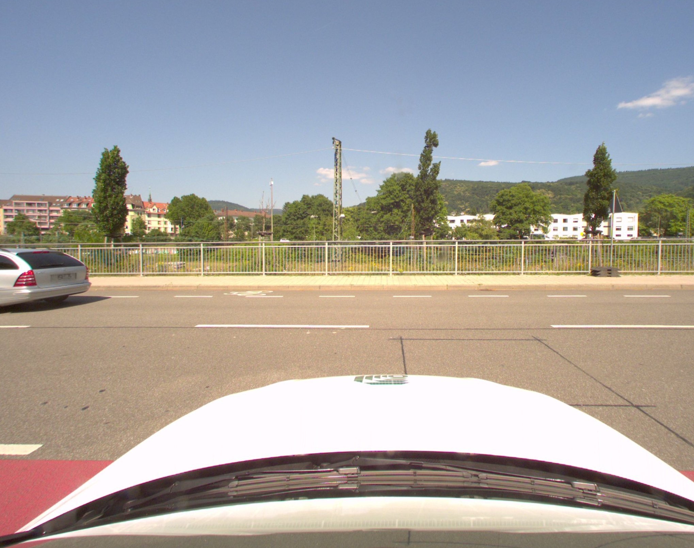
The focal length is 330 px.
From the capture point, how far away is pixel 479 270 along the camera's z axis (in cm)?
1207

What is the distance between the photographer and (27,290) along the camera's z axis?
24.8 feet

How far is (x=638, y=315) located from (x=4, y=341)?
10093mm

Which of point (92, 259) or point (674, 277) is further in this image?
point (674, 277)

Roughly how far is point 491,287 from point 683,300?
4.26 meters

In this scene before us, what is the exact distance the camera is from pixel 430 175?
13292 mm

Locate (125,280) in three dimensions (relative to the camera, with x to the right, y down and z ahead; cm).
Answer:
(-746, 16, 1204)

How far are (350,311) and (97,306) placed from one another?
18.5ft

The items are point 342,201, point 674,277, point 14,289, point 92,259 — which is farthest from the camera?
point 342,201

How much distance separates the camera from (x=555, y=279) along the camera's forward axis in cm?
996

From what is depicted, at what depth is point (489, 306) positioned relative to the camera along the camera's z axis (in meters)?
6.60

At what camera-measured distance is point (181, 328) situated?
5666mm

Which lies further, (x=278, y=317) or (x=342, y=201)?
(x=342, y=201)

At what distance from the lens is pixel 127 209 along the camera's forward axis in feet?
53.2

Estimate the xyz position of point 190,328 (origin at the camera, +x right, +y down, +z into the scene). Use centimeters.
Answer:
(-249, 84, 570)

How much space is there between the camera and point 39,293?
7599mm

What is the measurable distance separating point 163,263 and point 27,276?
6428mm

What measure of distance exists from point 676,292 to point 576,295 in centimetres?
281

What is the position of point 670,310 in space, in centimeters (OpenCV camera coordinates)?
(627, 70, 589)

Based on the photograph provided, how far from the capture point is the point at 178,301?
8273 mm

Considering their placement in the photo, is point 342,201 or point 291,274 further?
point 342,201

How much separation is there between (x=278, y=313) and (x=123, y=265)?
43.5 ft

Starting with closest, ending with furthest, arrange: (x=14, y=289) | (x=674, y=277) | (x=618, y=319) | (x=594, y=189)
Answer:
(x=618, y=319) → (x=14, y=289) → (x=674, y=277) → (x=594, y=189)
